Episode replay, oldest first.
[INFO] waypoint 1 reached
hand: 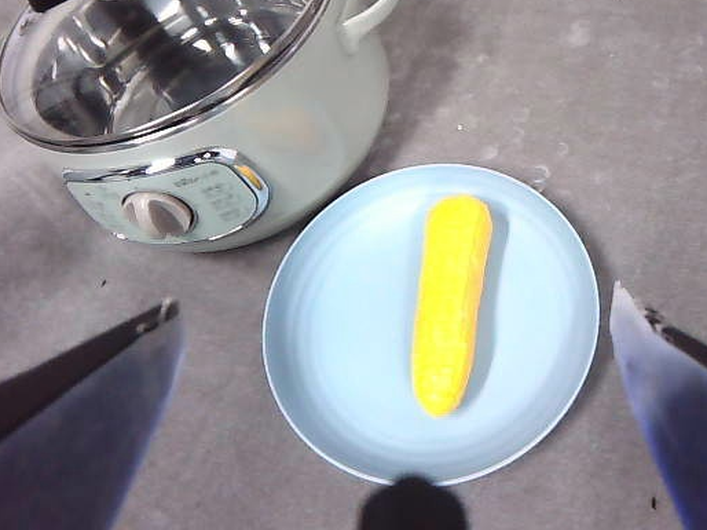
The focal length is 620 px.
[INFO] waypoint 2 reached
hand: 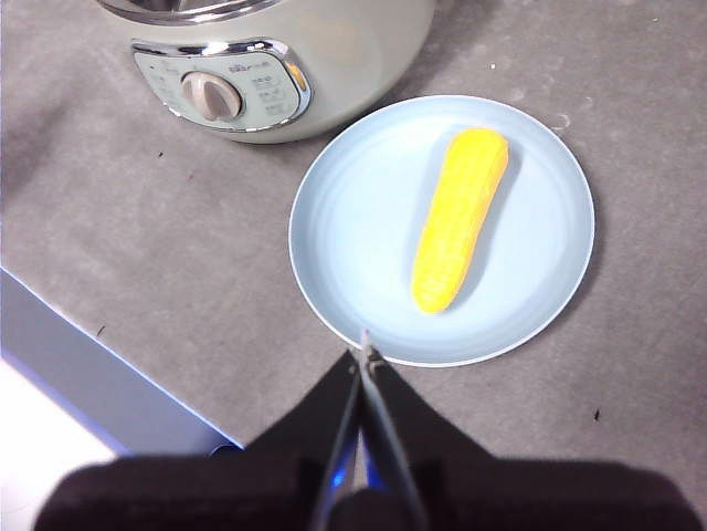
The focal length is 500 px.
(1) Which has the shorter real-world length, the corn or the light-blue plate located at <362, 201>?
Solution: The corn
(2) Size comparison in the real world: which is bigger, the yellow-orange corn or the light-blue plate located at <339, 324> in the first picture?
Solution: The light-blue plate
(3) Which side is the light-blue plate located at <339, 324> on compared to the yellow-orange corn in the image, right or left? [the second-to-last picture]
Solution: Left
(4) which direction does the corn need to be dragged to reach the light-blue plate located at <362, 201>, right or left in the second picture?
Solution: Left
